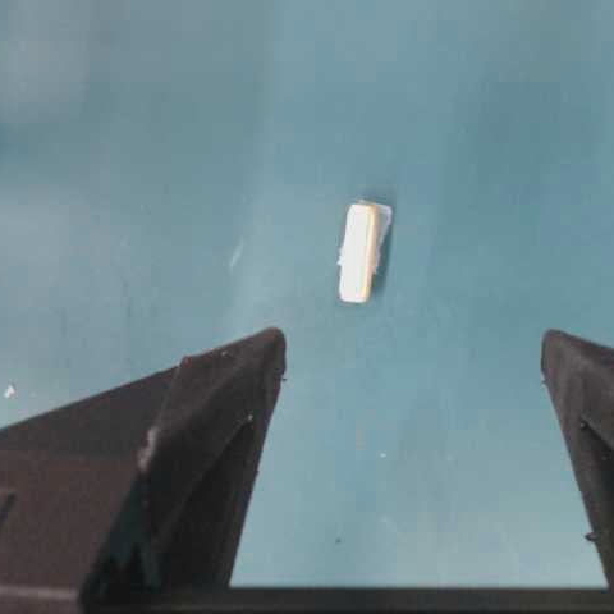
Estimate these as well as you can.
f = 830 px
<question>What's the span of the rod along its longest direction?
A: 140 millimetres B: 80 millimetres C: 26 millimetres D: 45 millimetres</question>
<answer>C: 26 millimetres</answer>
<question>Please report the distance between the lens and the rod.
A: 376 millimetres B: 1279 millimetres C: 204 millimetres D: 694 millimetres</question>
<answer>C: 204 millimetres</answer>
<question>Measure the width of the rod from the image. [millimetres]</question>
<answer>11 millimetres</answer>
